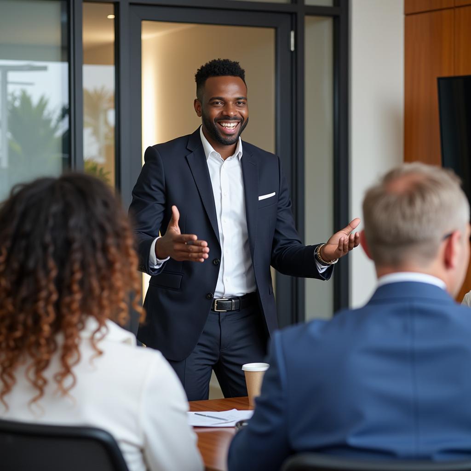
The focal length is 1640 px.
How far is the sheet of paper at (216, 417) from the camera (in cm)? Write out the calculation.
Endpoints: (188, 418), (252, 414)
Real span ~ 15.7 cm
Span in the image = sqrt((252 - 188)**2 + (418 - 414)**2) = 64 px
Depth = focal length * real span / span in the image = 1640 * 15.7 / 64 = 402.3 cm
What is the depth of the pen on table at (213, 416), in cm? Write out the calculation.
Endpoints: (194, 412), (227, 419)
Real span ~ 8.4 cm
Span in the image = sqrt((227 - 194)**2 + (419 - 412)**2) = 34 px
Depth = focal length * real span / span in the image = 1640 * 8.4 / 34 = 405.2 cm
